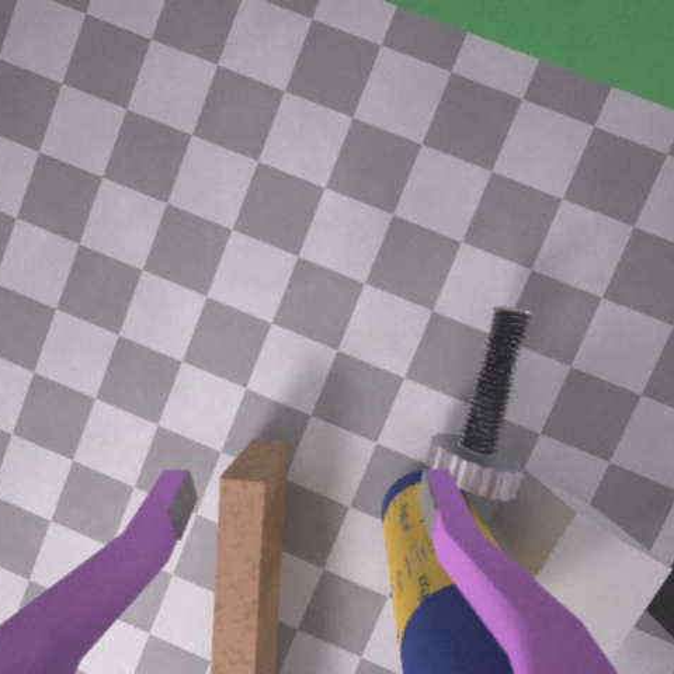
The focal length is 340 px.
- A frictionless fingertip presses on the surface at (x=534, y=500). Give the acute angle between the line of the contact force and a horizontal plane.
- roughly 0 degrees
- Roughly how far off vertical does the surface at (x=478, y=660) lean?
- roughly 26 degrees
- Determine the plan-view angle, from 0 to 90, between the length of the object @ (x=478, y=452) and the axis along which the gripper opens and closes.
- roughly 77 degrees
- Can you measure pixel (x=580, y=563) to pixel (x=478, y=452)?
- roughly 6 centimetres
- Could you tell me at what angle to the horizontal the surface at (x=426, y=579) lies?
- roughly 90 degrees
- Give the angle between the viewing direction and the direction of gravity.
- roughly 4 degrees
